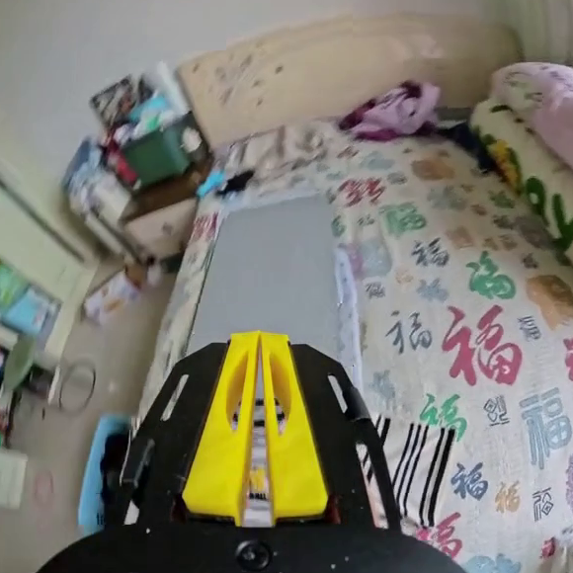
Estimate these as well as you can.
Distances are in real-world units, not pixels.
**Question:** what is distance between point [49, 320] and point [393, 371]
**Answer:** 2180 millimeters

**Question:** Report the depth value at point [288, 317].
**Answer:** 709 millimeters

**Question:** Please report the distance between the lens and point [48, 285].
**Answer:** 1545 millimeters

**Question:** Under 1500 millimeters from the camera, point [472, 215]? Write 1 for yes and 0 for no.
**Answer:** 1

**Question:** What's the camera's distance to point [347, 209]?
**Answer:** 940 millimeters

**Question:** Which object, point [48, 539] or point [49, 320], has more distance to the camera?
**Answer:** point [49, 320]

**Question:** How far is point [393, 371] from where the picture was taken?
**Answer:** 559 millimeters

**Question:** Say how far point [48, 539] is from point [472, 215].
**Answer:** 2335 millimeters

